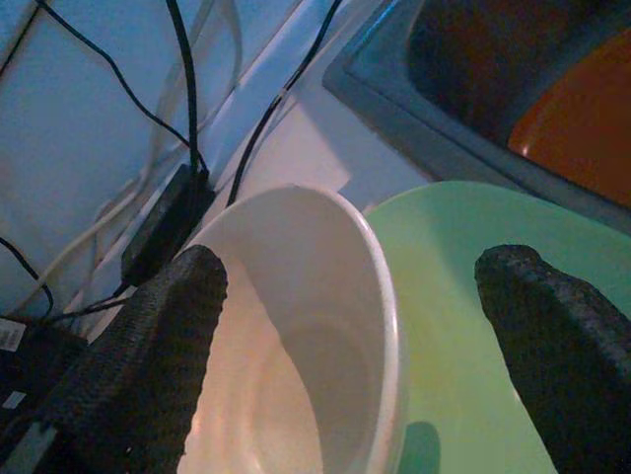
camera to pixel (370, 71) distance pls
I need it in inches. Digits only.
11.8
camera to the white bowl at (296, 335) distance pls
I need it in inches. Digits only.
7.5
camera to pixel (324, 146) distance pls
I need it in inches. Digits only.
11.7
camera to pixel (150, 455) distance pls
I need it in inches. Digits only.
2.6
